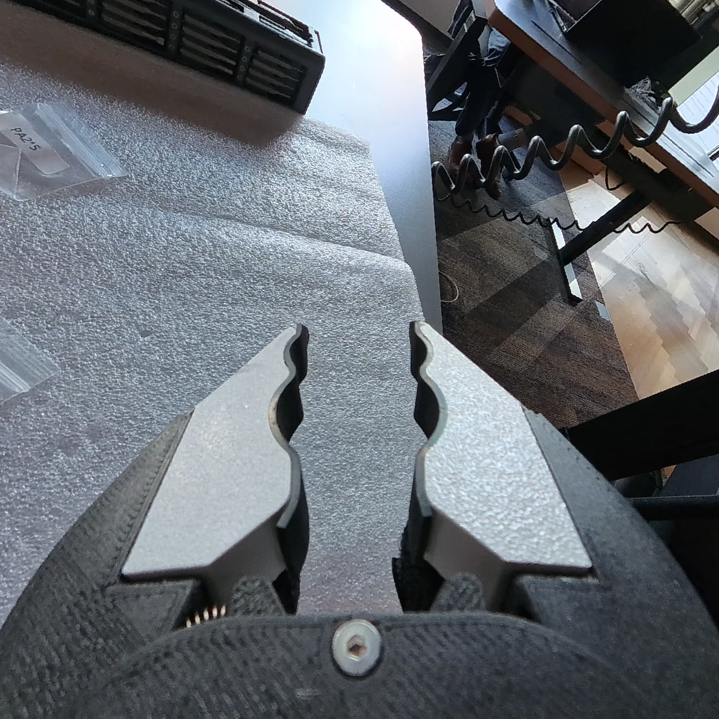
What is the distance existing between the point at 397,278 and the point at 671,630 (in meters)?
0.195

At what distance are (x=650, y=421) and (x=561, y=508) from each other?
0.523 meters

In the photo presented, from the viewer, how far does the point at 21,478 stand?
0.112m

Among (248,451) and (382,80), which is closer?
(248,451)

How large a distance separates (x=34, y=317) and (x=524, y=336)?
1.646 m

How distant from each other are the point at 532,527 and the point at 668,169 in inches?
69.66

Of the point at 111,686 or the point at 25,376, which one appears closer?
the point at 111,686

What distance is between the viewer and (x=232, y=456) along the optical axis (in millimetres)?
82

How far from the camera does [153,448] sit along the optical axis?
8.4 cm

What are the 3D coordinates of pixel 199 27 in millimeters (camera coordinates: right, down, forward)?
(-84, -174, 217)

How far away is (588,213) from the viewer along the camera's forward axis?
264.3 cm

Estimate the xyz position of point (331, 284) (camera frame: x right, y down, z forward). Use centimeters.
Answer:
(-1.4, -3.7, 20.4)

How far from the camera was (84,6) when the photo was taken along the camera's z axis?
0.202m

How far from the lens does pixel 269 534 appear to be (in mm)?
68

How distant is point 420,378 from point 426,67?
1.855 m

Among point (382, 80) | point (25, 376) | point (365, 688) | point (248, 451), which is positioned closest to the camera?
point (365, 688)

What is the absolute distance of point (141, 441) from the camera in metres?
0.130

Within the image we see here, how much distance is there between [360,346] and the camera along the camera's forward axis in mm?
194

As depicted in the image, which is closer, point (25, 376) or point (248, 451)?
point (248, 451)

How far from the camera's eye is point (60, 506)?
11.3cm

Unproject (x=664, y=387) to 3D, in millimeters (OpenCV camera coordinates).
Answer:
(1485, 138, 1976)

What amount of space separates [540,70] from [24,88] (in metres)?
1.329

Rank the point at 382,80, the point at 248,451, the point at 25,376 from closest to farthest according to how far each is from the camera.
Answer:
1. the point at 248,451
2. the point at 25,376
3. the point at 382,80
